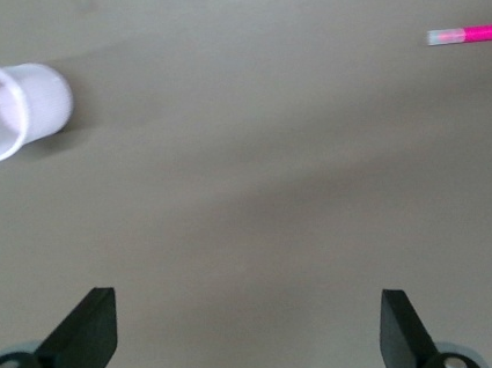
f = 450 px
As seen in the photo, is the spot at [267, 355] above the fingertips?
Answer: no
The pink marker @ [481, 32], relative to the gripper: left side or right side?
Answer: right
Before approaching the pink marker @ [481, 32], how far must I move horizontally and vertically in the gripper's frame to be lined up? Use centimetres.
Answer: 22.2 right, 13.7 up
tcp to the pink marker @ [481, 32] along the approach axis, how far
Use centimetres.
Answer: 31.7
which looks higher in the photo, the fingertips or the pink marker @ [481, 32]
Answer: the pink marker @ [481, 32]
